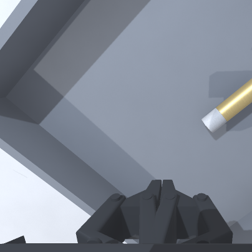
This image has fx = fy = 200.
**Question:** Is the gap between the camera and the tray @ 173,60 smaller than 30 cm?
A) Yes
B) No
**Answer:** A) Yes

**Question:** Distance of the surface at 109,186 from the lens?
A) 4.9 cm
B) 9.6 cm
C) 18.8 cm
D) 37.0 cm
**Answer:** C) 18.8 cm

**Question:** How much distance separates the camera from the battery @ 233,105?
A) 7.3 cm
B) 13.7 cm
**Answer:** B) 13.7 cm

**Question:** Depth estimate for the surface at 250,190, please.
A) 7.5 cm
B) 16.6 cm
C) 11.1 cm
**Answer:** B) 16.6 cm

